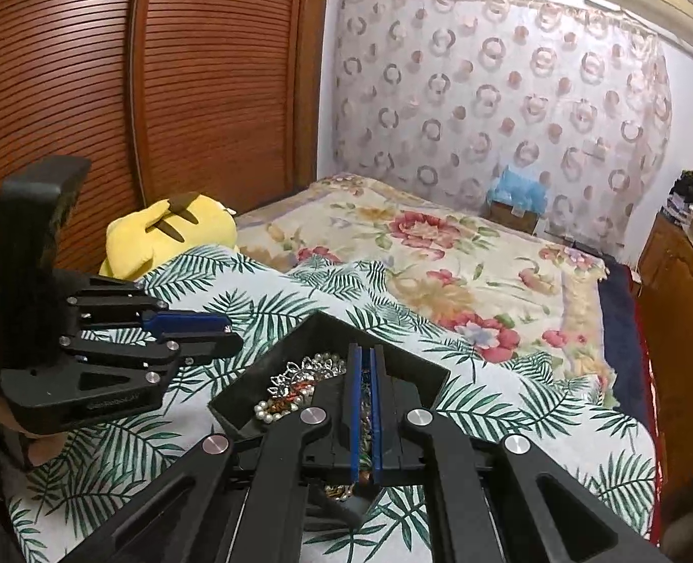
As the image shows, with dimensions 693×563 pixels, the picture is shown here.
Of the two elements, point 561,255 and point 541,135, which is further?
point 541,135

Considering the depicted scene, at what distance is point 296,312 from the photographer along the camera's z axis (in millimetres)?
348

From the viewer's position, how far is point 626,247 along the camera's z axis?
1401 mm

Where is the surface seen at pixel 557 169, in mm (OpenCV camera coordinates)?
(1286, -687, 1507)

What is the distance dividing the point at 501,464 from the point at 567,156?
6.713 ft

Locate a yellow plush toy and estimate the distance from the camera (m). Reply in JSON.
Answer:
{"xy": [170, 230], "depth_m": 0.669}

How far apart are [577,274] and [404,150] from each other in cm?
145.2

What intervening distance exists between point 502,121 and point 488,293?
4.468 feet

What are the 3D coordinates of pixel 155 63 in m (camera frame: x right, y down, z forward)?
(-0.572, -0.627, 0.611)

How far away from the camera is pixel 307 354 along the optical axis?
0.28m

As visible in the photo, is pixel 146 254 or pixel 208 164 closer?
pixel 146 254

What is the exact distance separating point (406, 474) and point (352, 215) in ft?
3.88

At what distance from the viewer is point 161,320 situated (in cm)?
17.1

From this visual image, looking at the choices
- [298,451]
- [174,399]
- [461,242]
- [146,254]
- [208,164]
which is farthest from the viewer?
[461,242]

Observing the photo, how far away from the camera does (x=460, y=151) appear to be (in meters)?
1.80

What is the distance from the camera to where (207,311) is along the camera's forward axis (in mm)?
347

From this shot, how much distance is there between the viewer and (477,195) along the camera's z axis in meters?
1.89

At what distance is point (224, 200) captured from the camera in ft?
3.63
